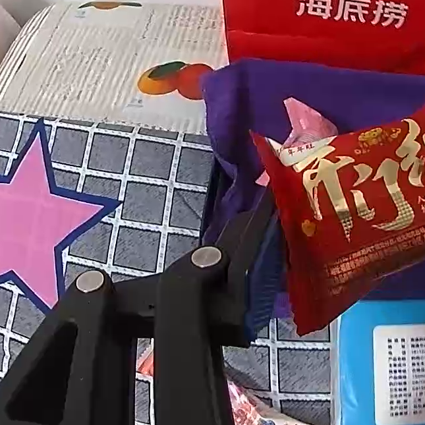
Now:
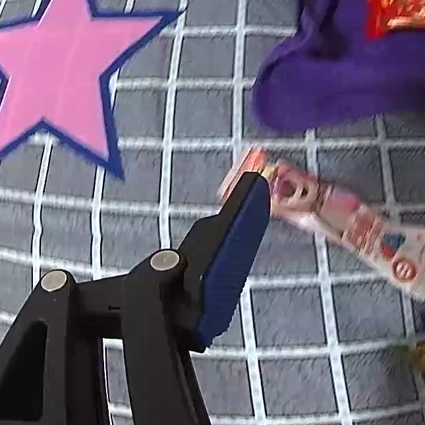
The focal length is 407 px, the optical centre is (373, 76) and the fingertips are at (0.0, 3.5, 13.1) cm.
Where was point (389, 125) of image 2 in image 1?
[280, 329]
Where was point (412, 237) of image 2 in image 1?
out of view
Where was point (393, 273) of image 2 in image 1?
out of view
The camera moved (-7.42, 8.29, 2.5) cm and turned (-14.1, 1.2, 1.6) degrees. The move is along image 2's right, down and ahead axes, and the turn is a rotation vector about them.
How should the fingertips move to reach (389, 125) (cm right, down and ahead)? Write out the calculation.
Same point in image 1: (280, 329)
Lens distortion: too large to triangulate
Estimated depth ≈ 24.4 cm
Right of the camera = (x − centre x) × depth / focal length = (389 − 373) × 24.4 / 407 = 1.0 cm
Down from the camera = (y − centre y) × depth / focal length = (125 − 76) × 24.4 / 407 = 2.9 cm
Offset = (right, down, depth) − fingertips = (1.0, 2.9, 24.4) − (0.0, 3.5, 13.1) = (1.0, -0.6, 11.3) cm
Is that point where the fingertips would close? no
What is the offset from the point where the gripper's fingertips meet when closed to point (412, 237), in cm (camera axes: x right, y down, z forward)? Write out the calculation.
Same point in image 1: out of view, so can't triangulate
Estimated depth ≈ 19.3 cm
Right of the camera ≈ 1.9 cm
Down from the camera ≈ 8.1 cm
Offset = (right, down, depth) − fingertips = (1.9, 8.1, 19.3) − (0.0, 3.5, 13.1) = (1.9, 4.6, 6.2) cm
Is that point where the fingertips would close? no
